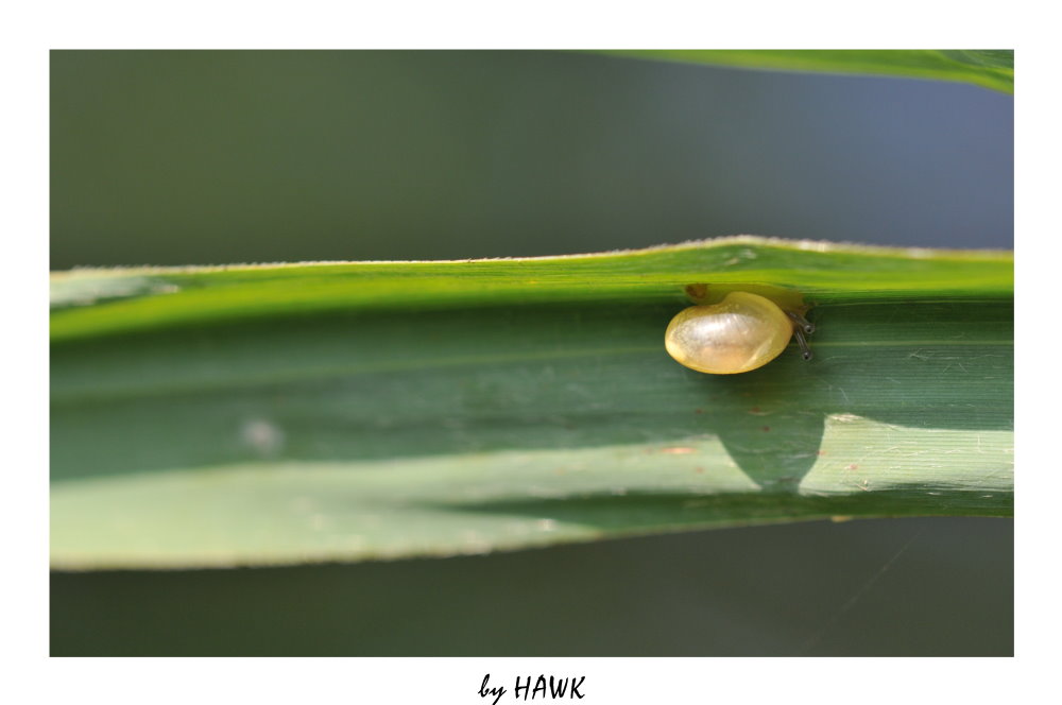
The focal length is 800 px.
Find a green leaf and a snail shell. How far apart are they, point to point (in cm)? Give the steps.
Green leaf: pixel (512, 401), depth ≈ 7.1 cm
Snail shell: pixel (731, 334), depth ≈ 6.0 cm
Difference in the image plane ≈ 1.8 cm
Depth difference = 7.1 - 6.0 = 1.1 cm
Total distance = √(difference in the image plane² + depth difference²) = √(1.8² + 1.1²) = 2.1 cm
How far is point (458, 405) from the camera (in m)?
0.073
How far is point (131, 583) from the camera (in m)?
0.095
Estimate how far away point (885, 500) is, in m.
0.063
